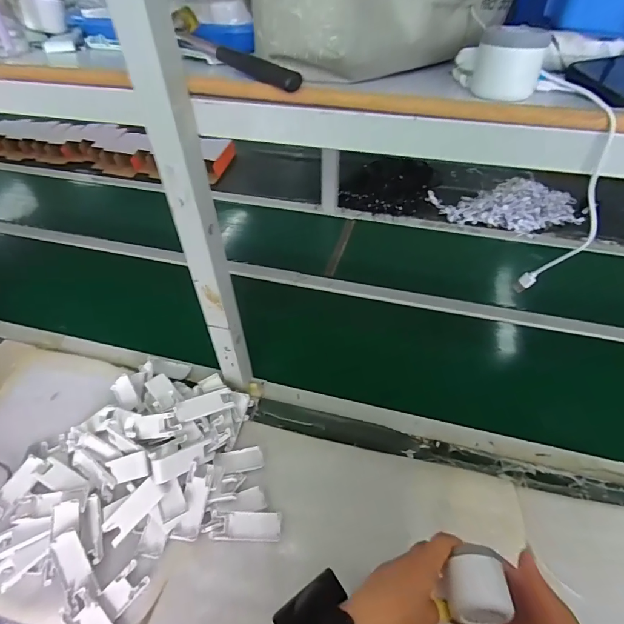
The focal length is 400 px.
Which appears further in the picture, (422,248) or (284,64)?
(422,248)

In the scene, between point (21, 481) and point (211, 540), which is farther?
point (21, 481)

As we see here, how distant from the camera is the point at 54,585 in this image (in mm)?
548

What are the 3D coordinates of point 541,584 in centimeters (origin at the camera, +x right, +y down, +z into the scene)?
(21.4, 25.4, 36.9)

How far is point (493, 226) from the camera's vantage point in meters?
1.162

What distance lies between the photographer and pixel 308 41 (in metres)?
0.384

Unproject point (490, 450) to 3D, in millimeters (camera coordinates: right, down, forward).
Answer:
(320, 248, 711)

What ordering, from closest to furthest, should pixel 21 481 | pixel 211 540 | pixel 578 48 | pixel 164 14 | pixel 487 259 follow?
pixel 164 14 → pixel 578 48 → pixel 211 540 → pixel 21 481 → pixel 487 259

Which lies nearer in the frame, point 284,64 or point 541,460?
point 284,64

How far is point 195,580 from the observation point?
553 millimetres

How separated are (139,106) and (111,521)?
57.1cm

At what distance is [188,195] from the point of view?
48.8cm

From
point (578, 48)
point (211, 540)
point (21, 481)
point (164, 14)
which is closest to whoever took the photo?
point (164, 14)

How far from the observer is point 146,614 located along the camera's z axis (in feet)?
1.735

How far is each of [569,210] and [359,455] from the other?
103.0 centimetres

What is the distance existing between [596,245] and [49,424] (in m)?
1.412

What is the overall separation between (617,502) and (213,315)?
715mm

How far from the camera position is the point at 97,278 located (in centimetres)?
89.7

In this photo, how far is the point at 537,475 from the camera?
0.667 metres

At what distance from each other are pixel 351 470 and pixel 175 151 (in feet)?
1.731

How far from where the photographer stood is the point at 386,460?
67.4 cm

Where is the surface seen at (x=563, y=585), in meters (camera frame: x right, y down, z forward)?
(0.353, 0.384, 0.556)

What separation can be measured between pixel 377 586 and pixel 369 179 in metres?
1.166
